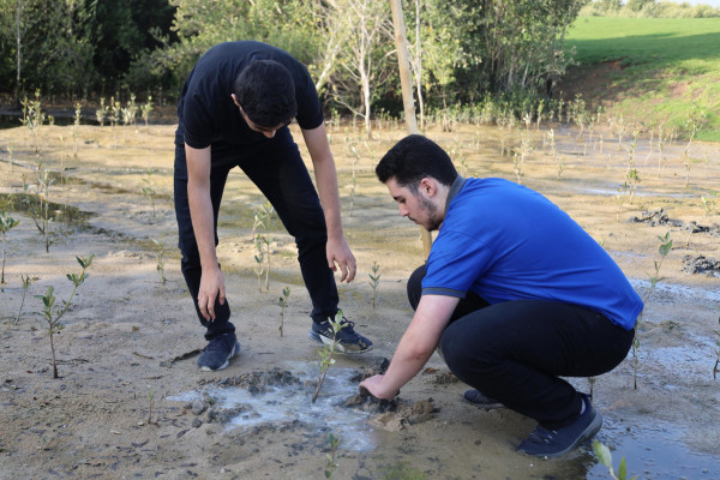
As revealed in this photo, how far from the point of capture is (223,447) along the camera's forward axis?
9.61 ft

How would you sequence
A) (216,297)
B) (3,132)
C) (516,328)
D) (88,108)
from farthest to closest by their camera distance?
1. (88,108)
2. (3,132)
3. (216,297)
4. (516,328)

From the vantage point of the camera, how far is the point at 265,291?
5199 millimetres

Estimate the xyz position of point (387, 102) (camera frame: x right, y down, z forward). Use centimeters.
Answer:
(74, -377, 1964)

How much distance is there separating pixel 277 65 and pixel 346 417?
5.19 ft

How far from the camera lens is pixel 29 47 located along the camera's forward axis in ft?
62.4

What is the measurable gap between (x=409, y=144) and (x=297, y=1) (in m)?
16.3

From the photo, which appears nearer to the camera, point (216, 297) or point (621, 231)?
point (216, 297)

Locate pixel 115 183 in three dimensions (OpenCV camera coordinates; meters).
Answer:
(-3.16, -0.74, 9.28)

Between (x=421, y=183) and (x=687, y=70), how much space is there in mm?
22702

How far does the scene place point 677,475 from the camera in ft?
9.43

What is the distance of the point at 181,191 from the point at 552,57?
1912 cm

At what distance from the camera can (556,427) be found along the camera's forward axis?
9.71ft

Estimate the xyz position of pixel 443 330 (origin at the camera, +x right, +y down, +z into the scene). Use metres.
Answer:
(0.34, 0.37, 2.91)

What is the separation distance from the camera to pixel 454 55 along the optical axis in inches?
664

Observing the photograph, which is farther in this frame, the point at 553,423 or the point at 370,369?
the point at 370,369

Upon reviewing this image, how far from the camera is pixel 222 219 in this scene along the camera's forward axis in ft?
24.7

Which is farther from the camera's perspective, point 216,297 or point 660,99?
point 660,99

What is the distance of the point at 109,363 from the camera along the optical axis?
12.2ft

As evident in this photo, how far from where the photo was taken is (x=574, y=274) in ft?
9.42

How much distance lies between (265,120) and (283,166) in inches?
33.4

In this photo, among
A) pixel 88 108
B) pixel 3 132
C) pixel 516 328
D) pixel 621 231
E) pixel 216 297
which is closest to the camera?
pixel 516 328

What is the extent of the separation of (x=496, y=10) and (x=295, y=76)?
16945mm
